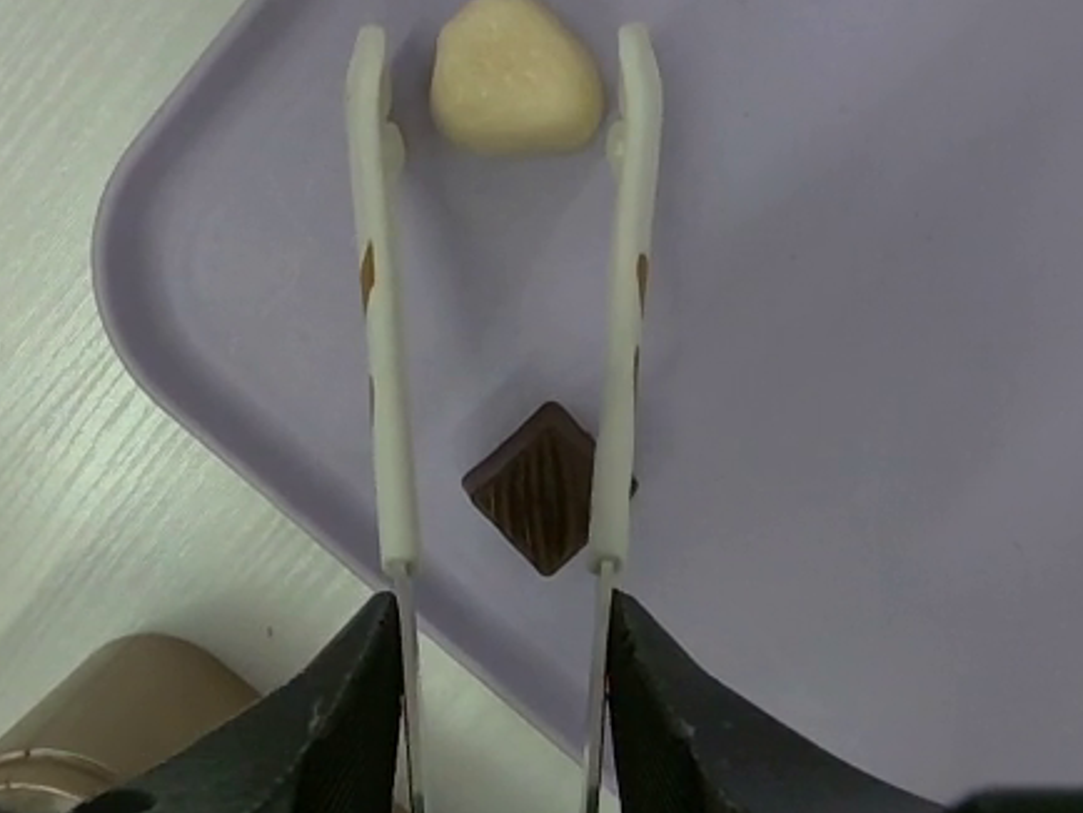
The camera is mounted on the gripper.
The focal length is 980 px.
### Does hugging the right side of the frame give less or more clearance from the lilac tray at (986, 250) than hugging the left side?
less

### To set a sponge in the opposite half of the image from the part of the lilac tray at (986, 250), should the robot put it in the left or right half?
left

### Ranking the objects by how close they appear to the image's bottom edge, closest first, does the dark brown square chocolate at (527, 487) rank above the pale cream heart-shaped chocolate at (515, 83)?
yes

